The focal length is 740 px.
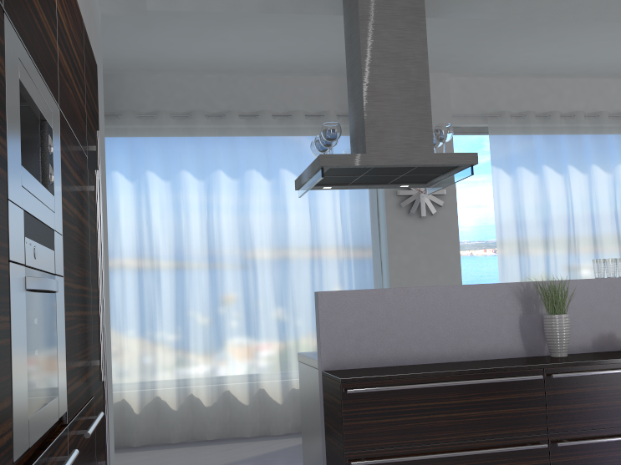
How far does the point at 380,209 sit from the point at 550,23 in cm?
234

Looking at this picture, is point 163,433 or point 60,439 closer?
point 60,439

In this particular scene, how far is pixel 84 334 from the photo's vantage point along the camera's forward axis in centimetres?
282

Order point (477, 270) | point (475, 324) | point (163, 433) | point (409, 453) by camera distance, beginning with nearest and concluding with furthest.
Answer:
1. point (409, 453)
2. point (475, 324)
3. point (163, 433)
4. point (477, 270)

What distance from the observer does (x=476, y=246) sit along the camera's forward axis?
7739mm

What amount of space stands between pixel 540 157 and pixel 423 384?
15.5 feet

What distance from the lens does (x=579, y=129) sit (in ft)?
25.7

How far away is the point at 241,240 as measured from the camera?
707 centimetres

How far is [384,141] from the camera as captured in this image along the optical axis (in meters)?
4.41

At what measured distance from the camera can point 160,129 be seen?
7.03 metres

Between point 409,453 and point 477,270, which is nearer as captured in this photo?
point 409,453

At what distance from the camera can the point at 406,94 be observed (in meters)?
4.47

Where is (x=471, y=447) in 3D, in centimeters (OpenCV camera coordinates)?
(83, 110, 377)

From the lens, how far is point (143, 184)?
6988 mm

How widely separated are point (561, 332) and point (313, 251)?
130 inches

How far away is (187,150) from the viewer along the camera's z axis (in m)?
7.10

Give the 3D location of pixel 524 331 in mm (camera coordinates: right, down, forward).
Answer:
(1274, 592, 4386)

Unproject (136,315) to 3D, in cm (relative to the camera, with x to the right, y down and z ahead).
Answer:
(-160, 76, 680)

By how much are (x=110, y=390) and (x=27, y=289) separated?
9.92 ft

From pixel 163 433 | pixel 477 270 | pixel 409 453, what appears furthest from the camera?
pixel 477 270

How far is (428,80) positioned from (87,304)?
2.54m

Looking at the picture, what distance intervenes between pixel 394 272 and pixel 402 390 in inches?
140
